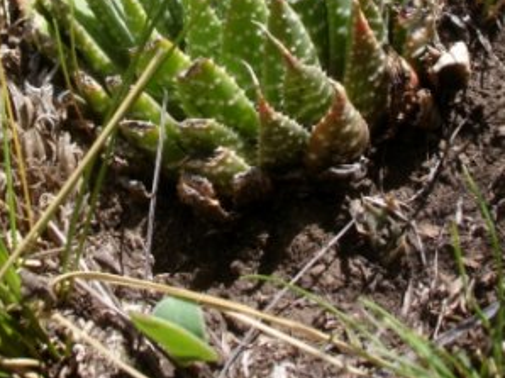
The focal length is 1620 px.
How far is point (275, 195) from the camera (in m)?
0.550
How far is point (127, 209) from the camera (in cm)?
55.7
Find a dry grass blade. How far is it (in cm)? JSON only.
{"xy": [233, 312], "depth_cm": 47.7}
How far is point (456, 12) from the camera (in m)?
0.598
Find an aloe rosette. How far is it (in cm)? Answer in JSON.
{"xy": [244, 14], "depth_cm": 53.3}
